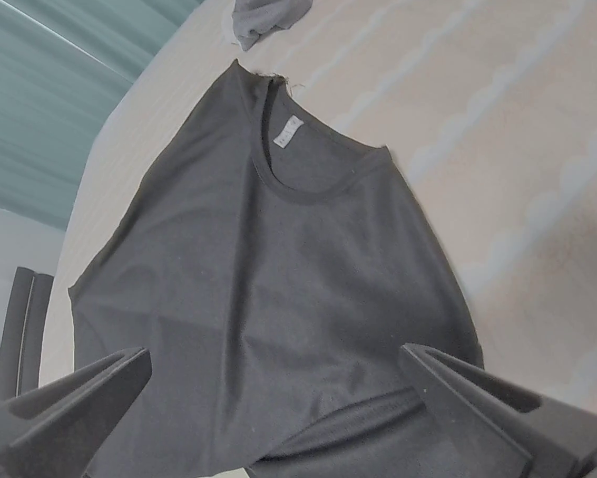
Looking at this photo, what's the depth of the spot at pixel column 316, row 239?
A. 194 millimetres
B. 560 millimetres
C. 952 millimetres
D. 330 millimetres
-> A. 194 millimetres
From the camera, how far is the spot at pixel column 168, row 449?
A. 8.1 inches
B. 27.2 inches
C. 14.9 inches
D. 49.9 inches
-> A. 8.1 inches
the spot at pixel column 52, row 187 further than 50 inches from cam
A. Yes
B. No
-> A. Yes
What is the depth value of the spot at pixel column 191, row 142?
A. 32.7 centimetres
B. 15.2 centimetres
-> A. 32.7 centimetres
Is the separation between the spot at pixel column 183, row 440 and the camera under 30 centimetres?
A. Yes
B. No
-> A. Yes
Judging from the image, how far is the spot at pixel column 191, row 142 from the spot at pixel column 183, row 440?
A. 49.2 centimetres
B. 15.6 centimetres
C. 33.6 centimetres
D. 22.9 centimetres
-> C. 33.6 centimetres
